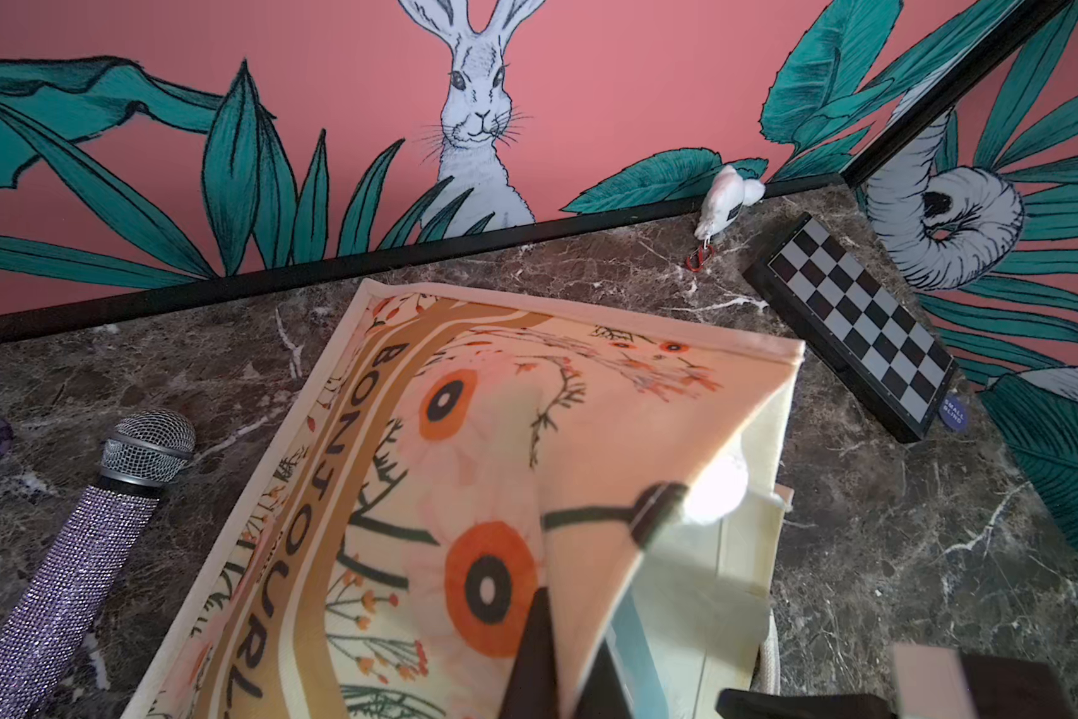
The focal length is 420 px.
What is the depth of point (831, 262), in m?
0.576
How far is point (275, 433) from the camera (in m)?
0.372
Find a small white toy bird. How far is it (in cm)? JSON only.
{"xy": [734, 190], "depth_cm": 52.7}
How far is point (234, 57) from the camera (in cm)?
27.4
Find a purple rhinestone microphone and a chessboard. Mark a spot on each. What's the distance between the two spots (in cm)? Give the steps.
Purple rhinestone microphone: pixel (150, 445), depth ≈ 31.1 cm
Chessboard: pixel (819, 288), depth ≈ 55.4 cm
Offset across the image ≈ 65.6 cm
Depth offset = 55.4 − 31.1 = 24.3 cm
Straight-line distance = √(offset across the image² + depth offset²) = √(65.6² + 24.3²) = 70.0 cm
